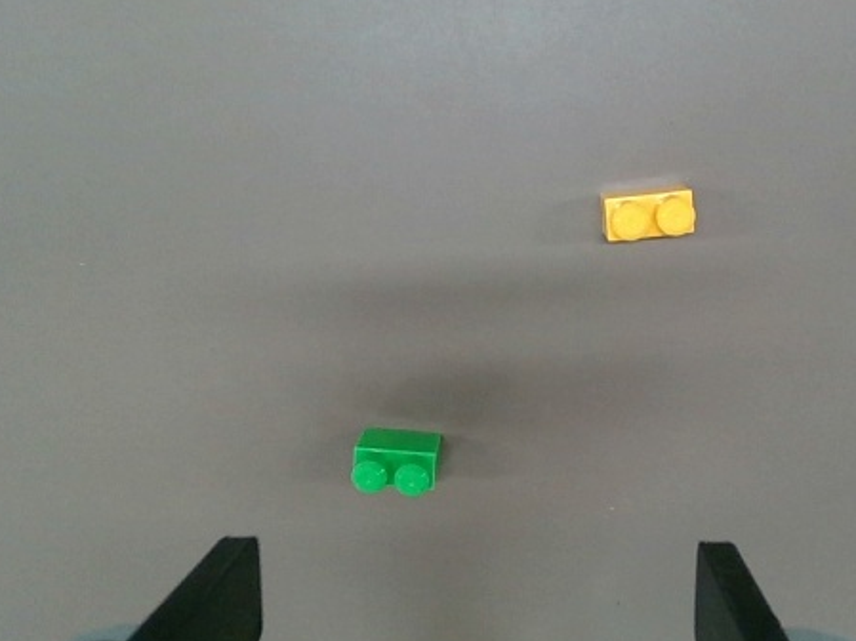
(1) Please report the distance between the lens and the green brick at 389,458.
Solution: ~56.8 centimeters
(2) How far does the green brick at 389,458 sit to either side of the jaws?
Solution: Left: 9.7 centimeters
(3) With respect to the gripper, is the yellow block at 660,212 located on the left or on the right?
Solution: Right
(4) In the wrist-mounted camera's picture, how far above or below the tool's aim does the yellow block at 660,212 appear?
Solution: Up: 7.6 centimeters
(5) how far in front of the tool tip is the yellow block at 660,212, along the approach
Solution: ~36.3 centimeters
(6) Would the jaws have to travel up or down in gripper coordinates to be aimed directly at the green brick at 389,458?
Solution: Down
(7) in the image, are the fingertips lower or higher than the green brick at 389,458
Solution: Lower
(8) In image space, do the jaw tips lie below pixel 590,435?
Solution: Yes
